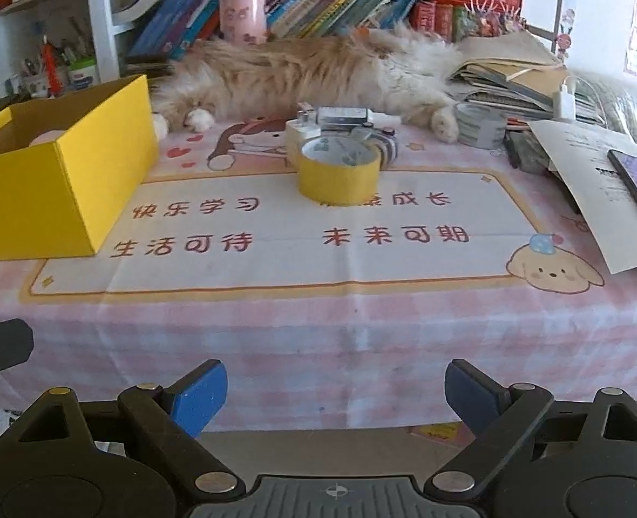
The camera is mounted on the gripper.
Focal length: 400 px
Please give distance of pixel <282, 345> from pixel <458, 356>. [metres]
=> 0.135 metres.
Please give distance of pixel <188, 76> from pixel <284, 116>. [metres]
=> 0.168 metres.
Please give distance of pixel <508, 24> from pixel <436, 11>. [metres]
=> 0.154 metres.
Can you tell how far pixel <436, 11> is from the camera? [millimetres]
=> 713 millimetres.
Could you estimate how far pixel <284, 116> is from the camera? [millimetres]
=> 584 millimetres.
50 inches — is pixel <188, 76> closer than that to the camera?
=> Yes.
